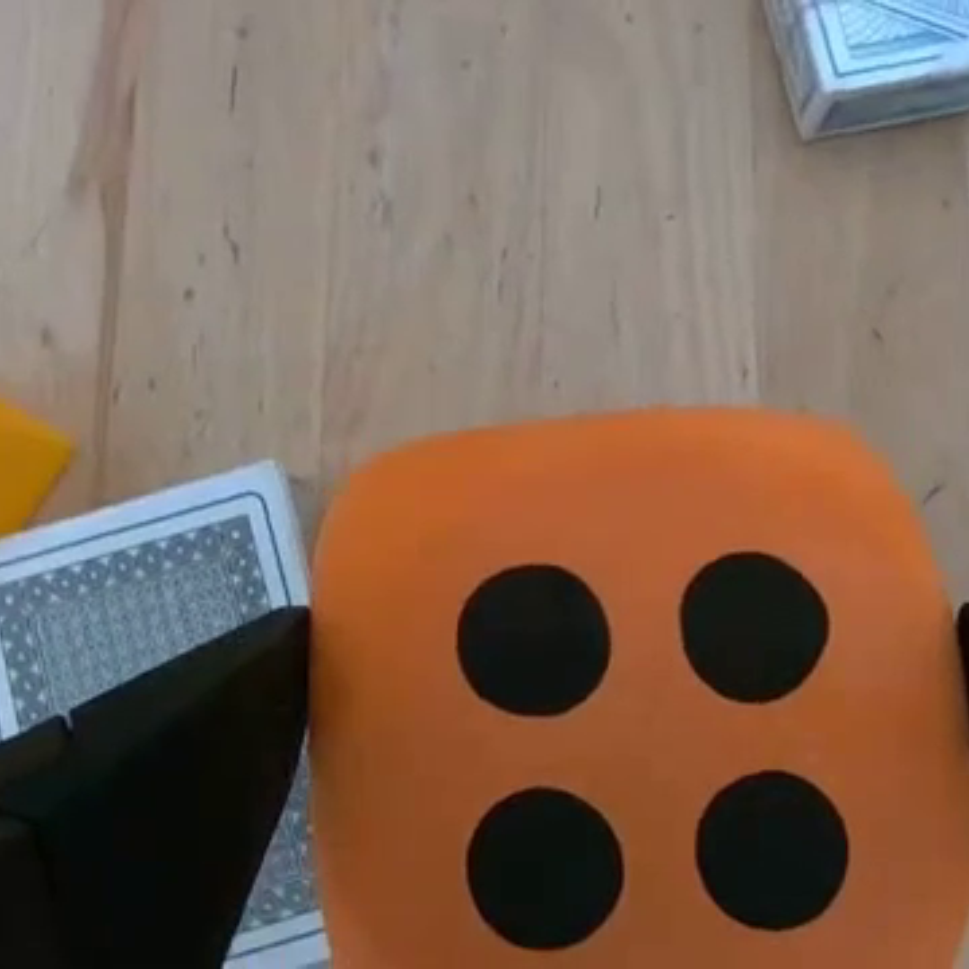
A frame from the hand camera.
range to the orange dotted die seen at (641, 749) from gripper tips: 0.6 inches.
